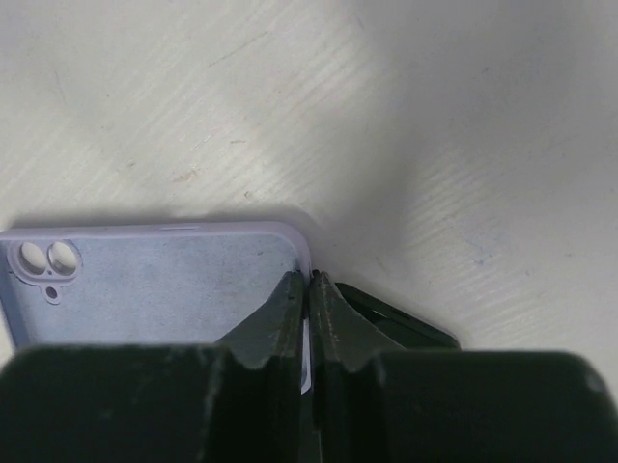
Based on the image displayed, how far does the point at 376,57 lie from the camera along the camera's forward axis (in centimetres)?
11.8

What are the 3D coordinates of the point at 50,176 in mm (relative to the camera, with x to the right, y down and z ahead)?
(-109, -24, 156)

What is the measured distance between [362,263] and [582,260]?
7.9 cm

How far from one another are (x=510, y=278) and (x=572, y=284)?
0.072ft

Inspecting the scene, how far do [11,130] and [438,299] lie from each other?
0.186m

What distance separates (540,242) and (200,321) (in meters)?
0.143

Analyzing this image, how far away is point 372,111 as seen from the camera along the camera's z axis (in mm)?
125

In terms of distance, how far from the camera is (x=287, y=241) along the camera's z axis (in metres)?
0.148

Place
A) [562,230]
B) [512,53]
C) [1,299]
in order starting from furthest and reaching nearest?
[1,299], [562,230], [512,53]

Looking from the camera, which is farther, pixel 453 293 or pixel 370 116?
pixel 453 293

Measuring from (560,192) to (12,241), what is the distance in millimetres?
226

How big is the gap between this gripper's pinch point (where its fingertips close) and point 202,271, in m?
0.046

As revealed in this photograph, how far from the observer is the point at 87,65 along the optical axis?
5.26 inches

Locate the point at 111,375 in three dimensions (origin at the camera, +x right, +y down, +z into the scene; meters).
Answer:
(-0.017, 0.012, 0.032)

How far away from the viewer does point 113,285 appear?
17.1 cm

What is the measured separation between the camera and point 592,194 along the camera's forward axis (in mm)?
124

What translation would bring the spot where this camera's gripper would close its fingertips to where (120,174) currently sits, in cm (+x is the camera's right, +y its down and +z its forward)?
(-7.5, -4.2, 0.1)

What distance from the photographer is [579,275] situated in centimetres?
13.7

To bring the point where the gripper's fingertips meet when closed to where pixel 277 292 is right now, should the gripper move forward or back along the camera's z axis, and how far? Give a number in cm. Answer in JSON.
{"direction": "back", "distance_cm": 3.5}

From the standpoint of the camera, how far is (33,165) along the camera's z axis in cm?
15.5

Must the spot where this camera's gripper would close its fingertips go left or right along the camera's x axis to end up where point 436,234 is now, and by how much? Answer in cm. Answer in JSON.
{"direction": "right", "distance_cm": 4.9}

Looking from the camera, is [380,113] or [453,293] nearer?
[380,113]

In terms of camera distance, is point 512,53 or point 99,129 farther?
point 99,129

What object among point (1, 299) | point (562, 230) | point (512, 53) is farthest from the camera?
point (1, 299)

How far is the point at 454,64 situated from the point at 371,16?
0.029 metres

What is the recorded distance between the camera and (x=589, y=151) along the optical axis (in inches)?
4.69

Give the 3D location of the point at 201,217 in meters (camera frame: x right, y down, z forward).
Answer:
(-0.044, -0.007, 0.153)
